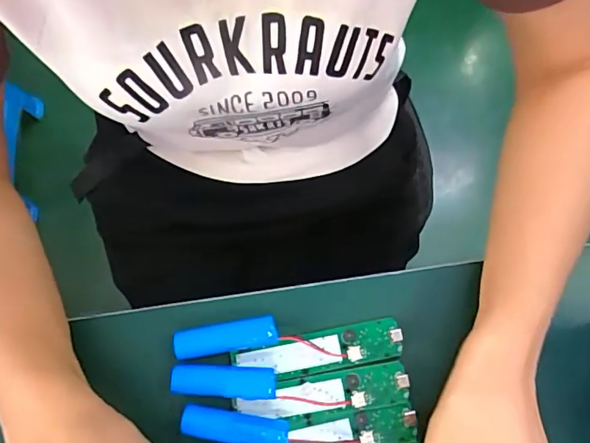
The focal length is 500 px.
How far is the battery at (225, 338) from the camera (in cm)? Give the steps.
Edge pixels: (173, 346), (277, 329)
True span ≈ 7.1 cm
Span in pixels = √((277 − 173)² + (346 − 329)²) = 105 px
Distance from the camera = focal length × true span / span in pixels = 500 × 7.1 / 105 = 33.8 cm
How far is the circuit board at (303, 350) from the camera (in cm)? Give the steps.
Edge pixels: (233, 364), (402, 333)
True span ≈ 11.7 cm
Span in pixels = √((402 − 233)² + (364 − 333)²) = 172 px
Distance from the camera = focal length × true span / span in pixels = 500 × 11.7 / 172 = 34.0 cm
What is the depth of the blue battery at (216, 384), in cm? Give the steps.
Edge pixels: (170, 380), (276, 385)
True span ≈ 6.9 cm
Span in pixels = √((276 − 170)² + (385 − 380)²) = 106 px
Distance from the camera = focal length × true span / span in pixels = 500 × 6.9 / 106 = 32.5 cm
